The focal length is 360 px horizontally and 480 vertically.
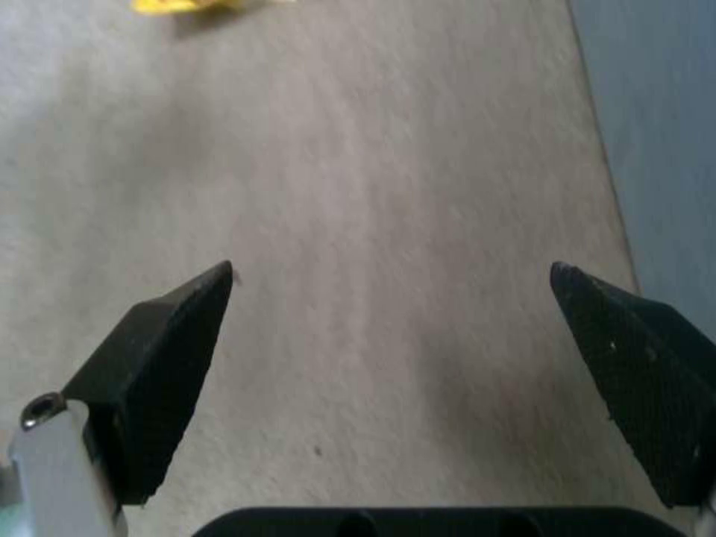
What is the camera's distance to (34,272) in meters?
0.289

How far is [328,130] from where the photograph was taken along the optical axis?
27.1cm

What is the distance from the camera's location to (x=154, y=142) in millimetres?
298

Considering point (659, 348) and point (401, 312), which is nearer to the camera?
point (659, 348)

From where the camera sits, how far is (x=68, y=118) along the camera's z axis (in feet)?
1.058

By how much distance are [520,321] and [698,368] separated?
0.476 feet

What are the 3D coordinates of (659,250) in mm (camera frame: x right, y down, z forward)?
(163, -8, 196)

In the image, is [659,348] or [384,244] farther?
[384,244]

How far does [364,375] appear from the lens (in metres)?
0.225

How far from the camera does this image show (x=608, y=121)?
22.6 cm

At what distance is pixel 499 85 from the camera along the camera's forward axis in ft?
0.833

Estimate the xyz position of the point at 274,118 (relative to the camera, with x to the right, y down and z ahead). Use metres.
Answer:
(-0.066, -0.088, 0.282)

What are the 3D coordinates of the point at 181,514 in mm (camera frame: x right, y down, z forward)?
(-111, 114, 226)

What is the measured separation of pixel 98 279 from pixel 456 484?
27.8 cm

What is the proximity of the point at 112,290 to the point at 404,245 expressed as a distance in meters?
0.219

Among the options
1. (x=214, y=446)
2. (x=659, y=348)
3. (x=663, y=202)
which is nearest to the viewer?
(x=659, y=348)

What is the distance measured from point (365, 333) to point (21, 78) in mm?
389

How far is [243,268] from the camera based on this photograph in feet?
0.846

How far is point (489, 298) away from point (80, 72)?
0.388 m

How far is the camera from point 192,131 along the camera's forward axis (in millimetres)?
294

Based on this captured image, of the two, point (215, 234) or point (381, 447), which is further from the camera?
point (215, 234)

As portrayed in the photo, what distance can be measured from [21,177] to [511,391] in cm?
41.5

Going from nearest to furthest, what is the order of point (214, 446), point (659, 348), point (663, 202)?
point (659, 348) < point (663, 202) < point (214, 446)
